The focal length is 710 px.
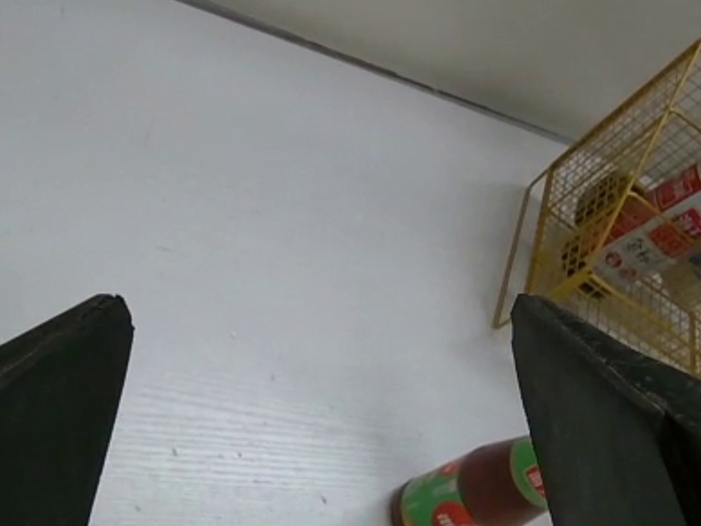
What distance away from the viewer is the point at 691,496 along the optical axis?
0.079 metres

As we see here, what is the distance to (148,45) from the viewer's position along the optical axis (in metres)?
0.602

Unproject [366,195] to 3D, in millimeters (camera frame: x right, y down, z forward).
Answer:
(15, -63, 650)

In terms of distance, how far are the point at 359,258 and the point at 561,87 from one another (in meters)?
0.398

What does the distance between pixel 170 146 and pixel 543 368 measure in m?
0.481

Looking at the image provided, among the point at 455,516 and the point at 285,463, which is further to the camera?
the point at 285,463

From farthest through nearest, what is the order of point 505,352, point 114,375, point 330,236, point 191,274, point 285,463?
point 505,352 > point 330,236 > point 191,274 > point 285,463 > point 114,375

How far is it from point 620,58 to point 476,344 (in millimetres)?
413

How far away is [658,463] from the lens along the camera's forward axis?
8.6 cm

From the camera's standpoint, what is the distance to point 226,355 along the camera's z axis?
1.636 feet

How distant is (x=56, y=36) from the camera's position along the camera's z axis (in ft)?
1.829

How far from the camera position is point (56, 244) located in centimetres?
47.4

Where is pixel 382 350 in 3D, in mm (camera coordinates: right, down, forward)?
(26, 70, 570)

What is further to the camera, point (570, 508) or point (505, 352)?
point (505, 352)

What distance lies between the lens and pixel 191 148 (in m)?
0.572

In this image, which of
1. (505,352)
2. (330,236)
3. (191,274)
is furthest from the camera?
(505,352)

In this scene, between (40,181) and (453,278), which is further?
(453,278)

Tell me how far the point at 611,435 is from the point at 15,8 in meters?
0.590

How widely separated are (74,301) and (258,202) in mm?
175

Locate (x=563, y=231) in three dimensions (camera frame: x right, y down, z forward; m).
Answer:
(0.228, -0.034, 0.755)

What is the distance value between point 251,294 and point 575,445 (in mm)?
435

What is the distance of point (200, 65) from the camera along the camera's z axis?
624mm

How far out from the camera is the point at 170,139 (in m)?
0.565
